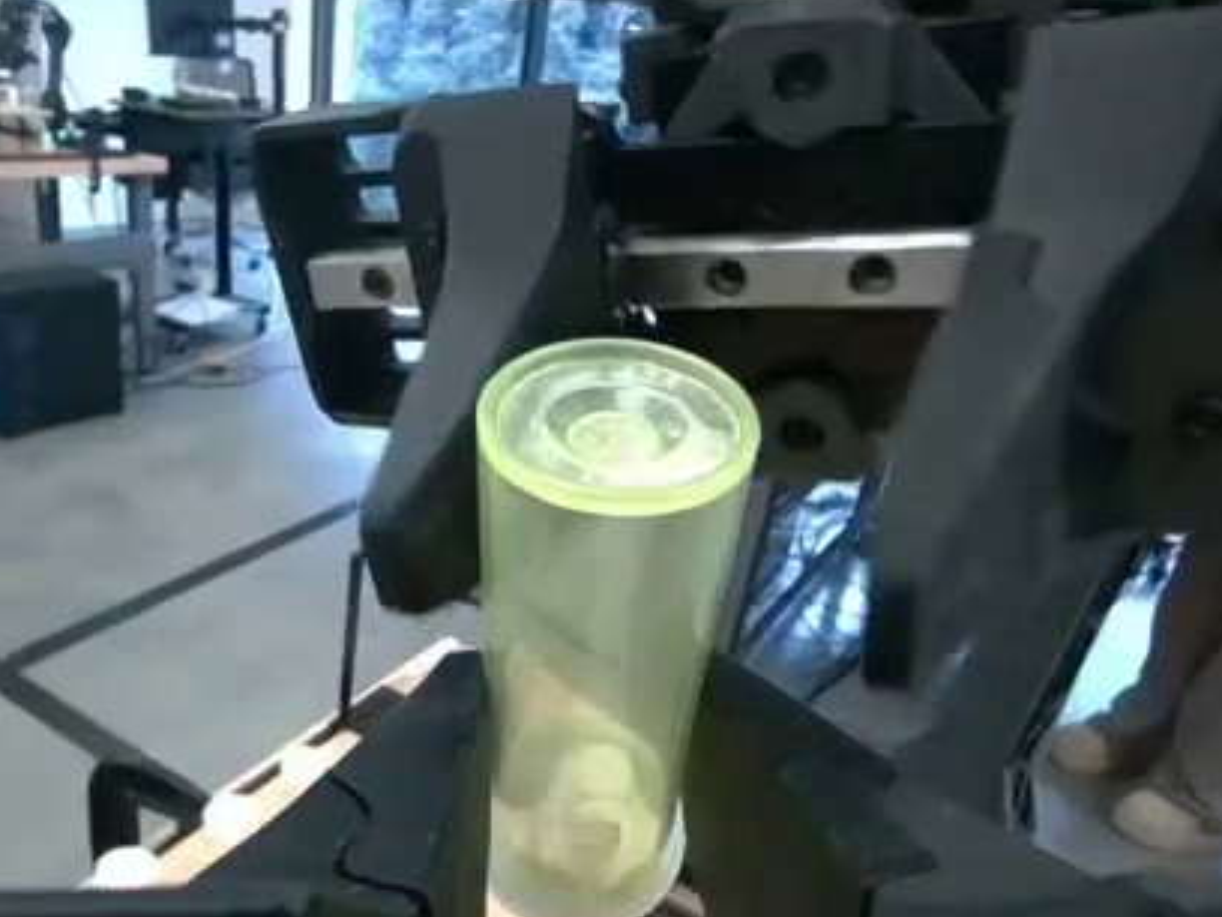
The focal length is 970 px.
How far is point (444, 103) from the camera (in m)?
0.141
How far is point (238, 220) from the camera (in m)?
4.273
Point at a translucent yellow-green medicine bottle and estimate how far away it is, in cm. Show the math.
Pixel: (612, 609)
Opposite edges: (483, 636), (717, 636)
Span in the image = 717 - 483 = 234 px
Real span ≈ 2.1 cm
Depth = focal length · real span / span in the image = 970 · 2.1 / 234 = 8.7 cm
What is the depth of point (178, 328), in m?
4.025
